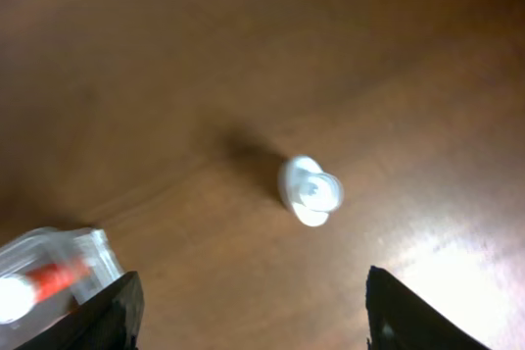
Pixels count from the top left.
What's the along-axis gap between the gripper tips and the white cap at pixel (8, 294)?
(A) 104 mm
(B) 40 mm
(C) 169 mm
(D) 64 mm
A
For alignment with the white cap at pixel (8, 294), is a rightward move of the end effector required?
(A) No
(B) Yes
A
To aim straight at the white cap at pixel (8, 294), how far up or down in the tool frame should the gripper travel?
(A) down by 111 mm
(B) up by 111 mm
A
